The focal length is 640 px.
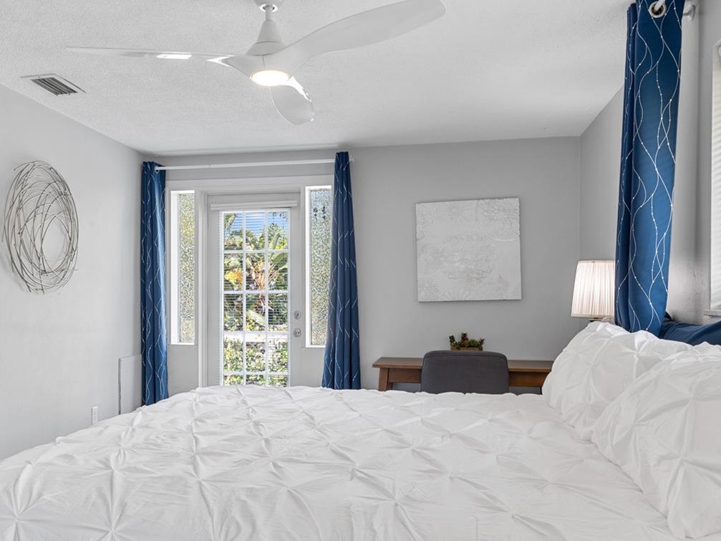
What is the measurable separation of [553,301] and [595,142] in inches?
46.2

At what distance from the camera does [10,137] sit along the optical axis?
3.53 meters

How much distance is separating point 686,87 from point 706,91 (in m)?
0.22

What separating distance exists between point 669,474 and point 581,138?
3.95 metres

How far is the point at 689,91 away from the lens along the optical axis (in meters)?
2.90

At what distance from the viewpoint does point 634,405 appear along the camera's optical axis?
5.75ft

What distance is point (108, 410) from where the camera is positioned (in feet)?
15.1

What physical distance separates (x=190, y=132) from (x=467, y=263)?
2286mm

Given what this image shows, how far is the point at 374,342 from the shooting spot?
509 cm

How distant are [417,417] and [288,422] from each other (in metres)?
0.49

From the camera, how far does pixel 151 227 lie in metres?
5.14

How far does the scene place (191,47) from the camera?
306 centimetres

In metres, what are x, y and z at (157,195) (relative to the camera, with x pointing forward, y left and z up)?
(5.20, 1.68, 0.62)

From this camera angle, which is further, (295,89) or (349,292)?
(349,292)

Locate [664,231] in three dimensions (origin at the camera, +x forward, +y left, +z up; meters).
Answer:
(2.71, -1.20, 0.15)

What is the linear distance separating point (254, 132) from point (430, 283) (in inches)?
68.9

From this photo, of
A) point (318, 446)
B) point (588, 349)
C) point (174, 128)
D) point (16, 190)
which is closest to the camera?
point (318, 446)

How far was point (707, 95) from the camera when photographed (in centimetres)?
271

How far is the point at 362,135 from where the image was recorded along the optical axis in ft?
15.8

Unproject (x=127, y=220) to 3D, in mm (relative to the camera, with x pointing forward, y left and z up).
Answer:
(4991, 1865, 401)

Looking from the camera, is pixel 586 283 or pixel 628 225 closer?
pixel 628 225

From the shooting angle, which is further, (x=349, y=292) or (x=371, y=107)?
(x=349, y=292)

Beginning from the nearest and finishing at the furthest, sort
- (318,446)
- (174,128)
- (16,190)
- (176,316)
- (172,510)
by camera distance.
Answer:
(172,510), (318,446), (16,190), (174,128), (176,316)
